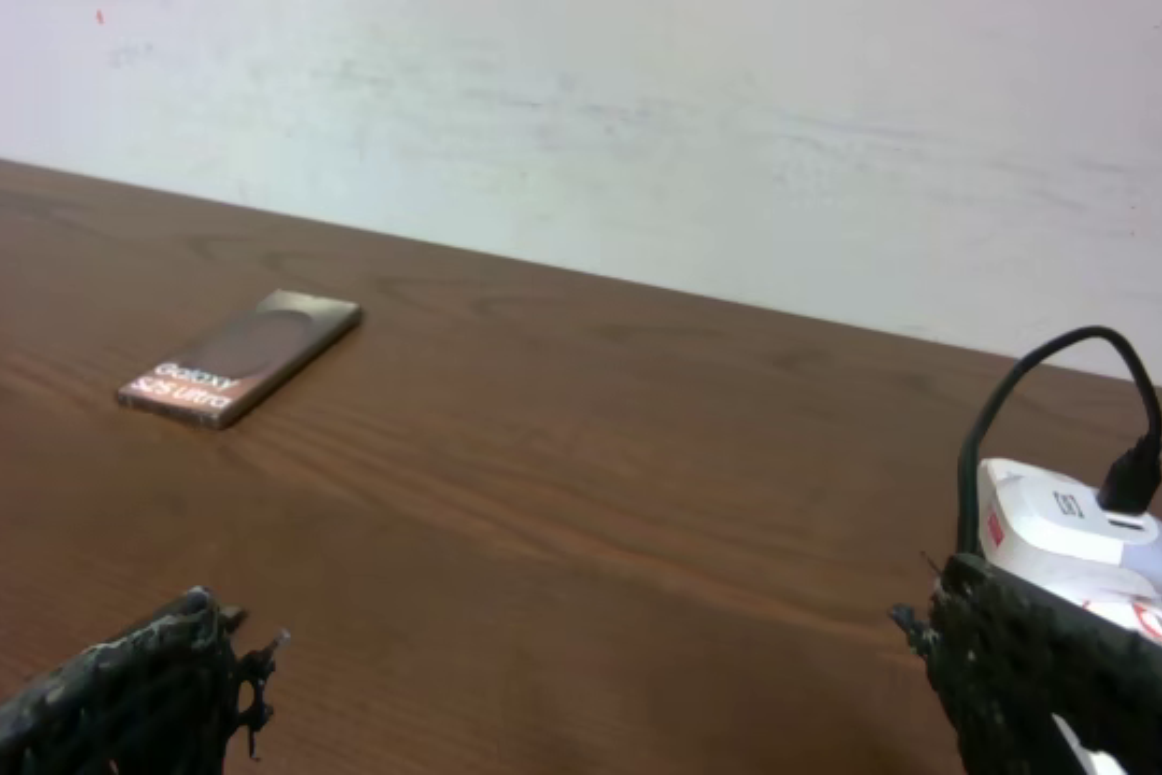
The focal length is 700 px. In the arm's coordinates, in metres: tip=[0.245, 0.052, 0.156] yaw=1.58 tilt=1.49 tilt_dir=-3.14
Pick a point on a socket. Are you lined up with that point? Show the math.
Socket: pixel (1072, 528)
Spot straight below the gripper: below the image
Gap right in the image ~ 0.228 m
Gap up in the image ~ 0.163 m
Image right, in the arm's axes = (cos(yaw), sin(yaw)) = (cos(1.58), sin(1.58)) = (-0.009, 1.000)
Image up, in the arm's axes = (-sin(yaw), cos(yaw)) = (-1.000, -0.009)
Move = gap right * image right + gap up * image up = 0.228 * (-0.009, 1.000) + 0.163 * (-1.000, -0.009) = (-0.165, 0.227) m
Target = tip + move = (0.245, 0.052) + (-0.165, 0.227) = (0.080, 0.279) m
Length of the move = sqrt((-0.165)**2 + 0.227**2) = 0.281 m
Lined up (within 0.02 m)? 0.281 >= 0.02, so no
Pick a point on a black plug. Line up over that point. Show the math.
Black plug: pixel (1132, 478)
Spot straight below the gripper: below the image
Gap right in the image ~ 0.250 m
Gap up in the image ~ 0.171 m
Image right, in the arm's axes = (cos(yaw), sin(yaw)) = (cos(1.58), sin(1.58)) = (-0.009, 1.000)
Image up, in the arm's axes = (-sin(yaw), cos(yaw)) = (-1.000, -0.009)
Move = gap right * image right + gap up * image up = 0.250 * (-0.009, 1.000) + 0.171 * (-1.000, -0.009) = (-0.173, 0.248) m
Target = tip + move = (0.245, 0.052) + (-0.173, 0.248) = (0.072, 0.300) m
Length of the move = sqrt((-0.173)**2 + 0.248**2) = 0.302 m
Already lined up (within 0.02 m)? 0.302 >= 0.02, so no
